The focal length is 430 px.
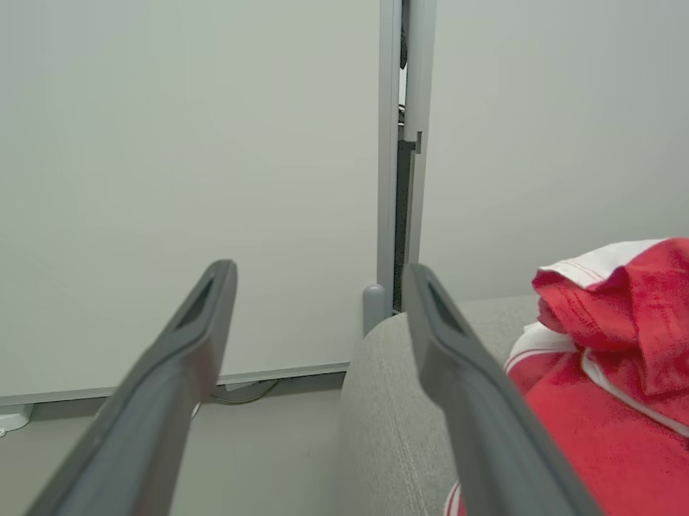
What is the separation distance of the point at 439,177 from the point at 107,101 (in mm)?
503

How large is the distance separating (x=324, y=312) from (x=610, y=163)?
548 millimetres

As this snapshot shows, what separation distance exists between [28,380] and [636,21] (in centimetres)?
115.6

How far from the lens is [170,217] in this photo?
0.645 m

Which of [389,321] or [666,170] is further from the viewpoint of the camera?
[666,170]

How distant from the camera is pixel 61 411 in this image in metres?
0.801

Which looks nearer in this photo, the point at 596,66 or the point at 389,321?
the point at 389,321

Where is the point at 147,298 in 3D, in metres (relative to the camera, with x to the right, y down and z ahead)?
(-0.331, 0.068, 0.693)

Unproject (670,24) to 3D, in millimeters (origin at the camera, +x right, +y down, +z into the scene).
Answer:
(493, -354, 638)

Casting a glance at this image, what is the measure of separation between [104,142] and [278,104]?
0.255 meters

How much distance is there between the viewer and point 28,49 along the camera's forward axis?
52.4 centimetres

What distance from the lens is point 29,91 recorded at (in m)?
0.543

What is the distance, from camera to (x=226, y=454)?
2.351 ft

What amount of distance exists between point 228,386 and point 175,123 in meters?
0.520

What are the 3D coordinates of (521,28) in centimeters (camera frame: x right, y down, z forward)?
(25.3, -33.1, 61.1)

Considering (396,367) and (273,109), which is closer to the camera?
(396,367)

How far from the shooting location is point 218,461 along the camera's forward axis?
0.704 metres

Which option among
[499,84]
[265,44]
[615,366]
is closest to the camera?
[615,366]

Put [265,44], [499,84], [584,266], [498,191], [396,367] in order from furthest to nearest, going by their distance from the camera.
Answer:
[498,191] → [499,84] → [265,44] → [396,367] → [584,266]

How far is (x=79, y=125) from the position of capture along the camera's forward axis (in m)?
0.572

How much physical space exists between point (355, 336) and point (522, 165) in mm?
411

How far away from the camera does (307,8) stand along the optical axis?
0.560 meters

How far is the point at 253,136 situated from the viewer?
0.616 meters
